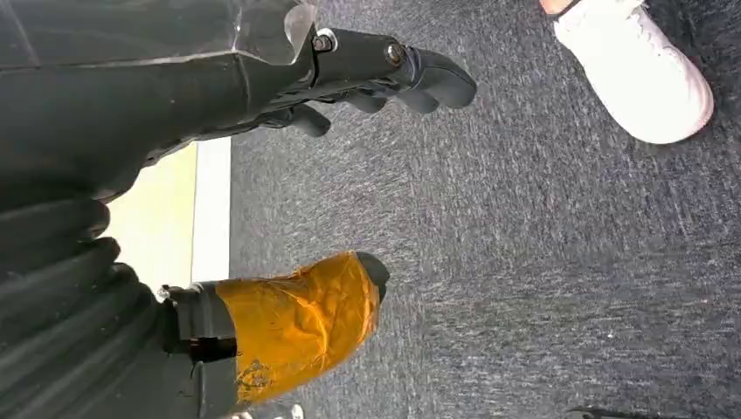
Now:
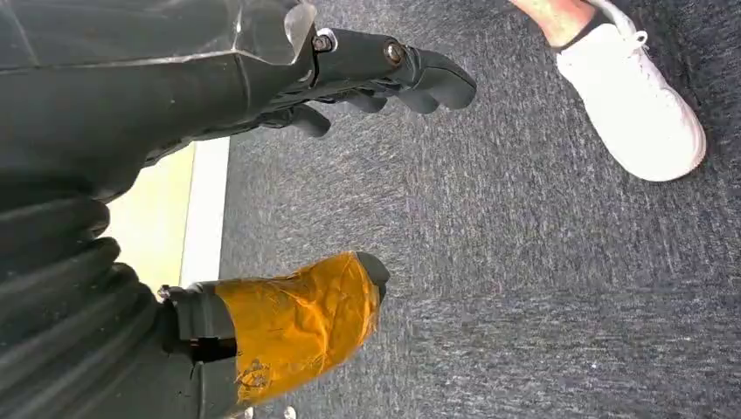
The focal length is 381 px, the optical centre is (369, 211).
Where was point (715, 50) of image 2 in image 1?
[717, 5]
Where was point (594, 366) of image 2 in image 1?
[610, 335]
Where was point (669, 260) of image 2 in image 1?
[681, 223]
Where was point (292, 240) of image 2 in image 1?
[299, 234]
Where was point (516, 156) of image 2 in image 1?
[519, 131]
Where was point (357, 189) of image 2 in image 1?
[361, 178]
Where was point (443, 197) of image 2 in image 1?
[447, 179]
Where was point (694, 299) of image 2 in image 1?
[709, 261]
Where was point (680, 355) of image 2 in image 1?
[698, 318]
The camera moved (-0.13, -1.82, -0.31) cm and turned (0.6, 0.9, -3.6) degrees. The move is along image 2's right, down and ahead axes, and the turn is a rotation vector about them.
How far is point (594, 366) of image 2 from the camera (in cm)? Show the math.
Match in image 1: (610, 335)
Lens distortion: small
With the camera's turn undone = (610, 335) rotated by (-0.6, -0.9, 3.6) degrees = (594, 353)
Parallax in y = 353 - 366 = -13 px
Pixels from centre = 353 - 211 = 142 px
Depth = (focal length * move down - pixels from centre * move ahead) / parallax = (381 * (-1.82) - 142 * (-0.31)) / (-13) = (-693.42 - (-44.02)) / (-13) = -649.4 / (-13) = 50.0 cm
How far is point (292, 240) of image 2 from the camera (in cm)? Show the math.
Match in image 1: (299, 234)
Lens distortion: small
With the camera's turn undone = (299, 234) rotated by (-0.6, -0.9, 3.6) degrees = (291, 233)
Parallax in y = 233 - 240 = -7 px, too small to triangulate
Depth by eye ~ 101.7 cm
